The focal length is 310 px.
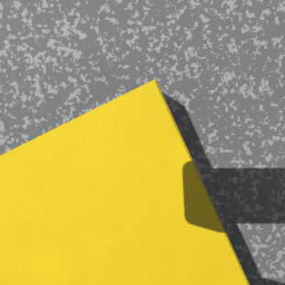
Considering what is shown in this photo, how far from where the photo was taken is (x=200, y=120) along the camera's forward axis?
0.15 m

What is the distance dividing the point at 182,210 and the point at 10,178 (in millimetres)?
64

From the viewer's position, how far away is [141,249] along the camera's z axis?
0.12 meters

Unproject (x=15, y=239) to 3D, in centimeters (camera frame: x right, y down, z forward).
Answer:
(-4.8, 3.7, 11.5)

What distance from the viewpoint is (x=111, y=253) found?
0.388 ft

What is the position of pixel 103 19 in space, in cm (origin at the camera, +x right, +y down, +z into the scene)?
(-1.7, -5.5, 14.0)

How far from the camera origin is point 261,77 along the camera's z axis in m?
0.15

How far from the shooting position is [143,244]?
4.66 inches

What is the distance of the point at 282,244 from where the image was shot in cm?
16.1

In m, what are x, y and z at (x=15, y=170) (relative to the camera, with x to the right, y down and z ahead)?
(-0.046, 0.010, 0.111)

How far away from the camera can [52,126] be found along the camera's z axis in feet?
0.48

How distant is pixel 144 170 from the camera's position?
11.4 cm

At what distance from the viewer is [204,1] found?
14.1 cm

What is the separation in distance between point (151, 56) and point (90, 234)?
3.23 inches

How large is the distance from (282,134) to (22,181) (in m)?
0.12
